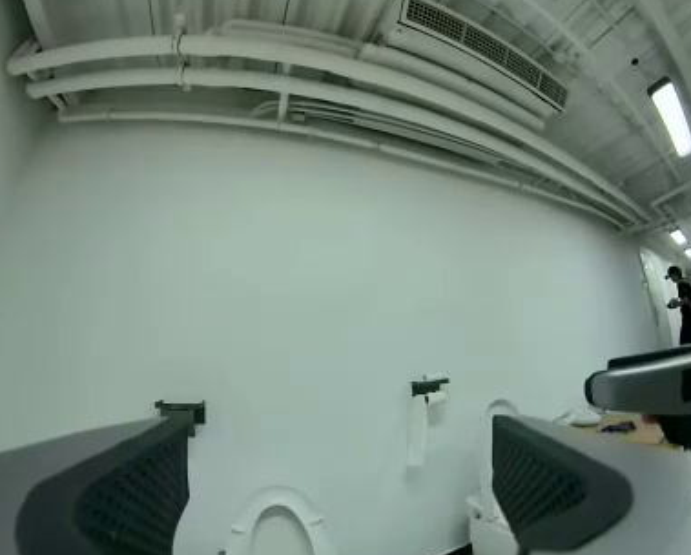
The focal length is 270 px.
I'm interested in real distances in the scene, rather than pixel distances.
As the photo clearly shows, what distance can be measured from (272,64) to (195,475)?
6.861 feet

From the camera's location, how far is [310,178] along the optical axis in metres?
1.468

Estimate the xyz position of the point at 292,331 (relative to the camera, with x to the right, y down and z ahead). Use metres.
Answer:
(-0.236, 0.239, 1.187)

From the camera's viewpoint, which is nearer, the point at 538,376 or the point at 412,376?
the point at 412,376

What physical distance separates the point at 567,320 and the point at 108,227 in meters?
3.118

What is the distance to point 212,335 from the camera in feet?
3.521

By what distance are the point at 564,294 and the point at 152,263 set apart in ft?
9.353

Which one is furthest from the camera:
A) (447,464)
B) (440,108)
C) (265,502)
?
(440,108)

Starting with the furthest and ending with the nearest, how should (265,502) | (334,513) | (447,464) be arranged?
(447,464) → (334,513) → (265,502)

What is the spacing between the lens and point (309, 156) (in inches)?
59.41

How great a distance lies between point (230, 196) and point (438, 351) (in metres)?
1.345

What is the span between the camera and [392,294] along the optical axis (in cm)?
140.6

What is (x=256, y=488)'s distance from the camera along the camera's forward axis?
92.4 cm

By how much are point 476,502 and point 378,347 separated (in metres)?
0.896

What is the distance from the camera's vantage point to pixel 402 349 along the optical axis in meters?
1.329

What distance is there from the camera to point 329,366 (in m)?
1.191

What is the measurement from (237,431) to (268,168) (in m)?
1.291

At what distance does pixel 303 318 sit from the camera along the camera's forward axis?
1.220 meters

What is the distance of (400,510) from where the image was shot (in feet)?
3.467

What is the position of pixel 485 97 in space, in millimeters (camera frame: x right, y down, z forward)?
(814, -1062, 1349)

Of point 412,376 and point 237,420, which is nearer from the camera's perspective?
point 237,420

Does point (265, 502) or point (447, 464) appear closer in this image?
point (265, 502)

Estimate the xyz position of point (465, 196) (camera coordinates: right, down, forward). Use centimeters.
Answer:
(86.3, -59.2, 184.4)
